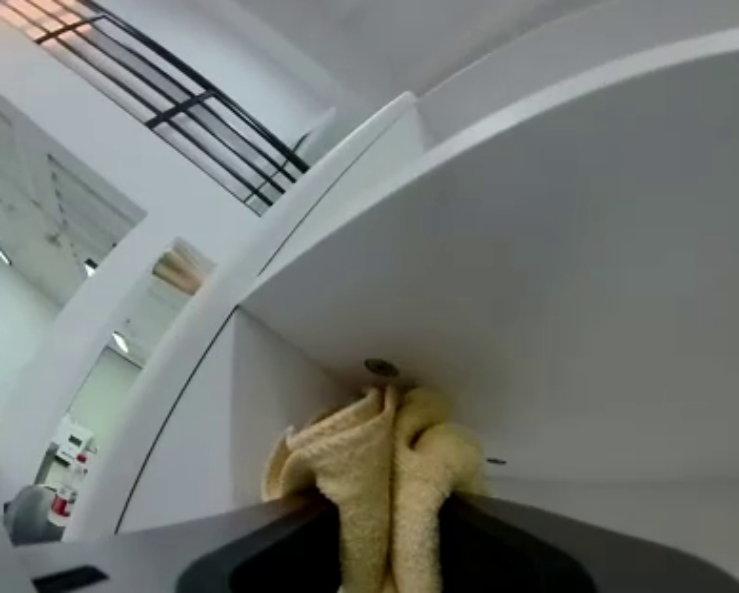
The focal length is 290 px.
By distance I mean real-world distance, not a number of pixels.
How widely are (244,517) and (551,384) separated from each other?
0.315 ft

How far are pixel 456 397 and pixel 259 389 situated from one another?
7.7 centimetres

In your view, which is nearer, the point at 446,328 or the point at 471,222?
the point at 471,222

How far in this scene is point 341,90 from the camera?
291.6cm

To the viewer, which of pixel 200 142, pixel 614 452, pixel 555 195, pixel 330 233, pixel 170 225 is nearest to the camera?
pixel 555 195

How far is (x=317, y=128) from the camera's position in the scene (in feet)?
9.582

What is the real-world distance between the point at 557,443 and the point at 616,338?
8.5 cm

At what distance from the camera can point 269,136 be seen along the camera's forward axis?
2.339 meters

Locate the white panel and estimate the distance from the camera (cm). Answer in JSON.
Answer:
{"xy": [642, 214], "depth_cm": 3.5}

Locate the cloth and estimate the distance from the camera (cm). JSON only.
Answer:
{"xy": [389, 511], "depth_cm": 7.5}

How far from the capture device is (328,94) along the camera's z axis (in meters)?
2.919

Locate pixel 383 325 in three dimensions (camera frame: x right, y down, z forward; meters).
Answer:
(0.004, 0.008, 0.084)

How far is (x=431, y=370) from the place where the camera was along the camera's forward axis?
95 millimetres

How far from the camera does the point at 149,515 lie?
0.063 metres

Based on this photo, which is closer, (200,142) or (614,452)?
(614,452)

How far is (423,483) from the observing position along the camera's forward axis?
0.079 meters

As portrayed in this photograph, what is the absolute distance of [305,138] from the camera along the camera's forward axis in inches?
111.25

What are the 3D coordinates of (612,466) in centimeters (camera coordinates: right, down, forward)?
(13.4, 8.8, 10.8)

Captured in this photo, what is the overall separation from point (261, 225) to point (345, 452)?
0.102m
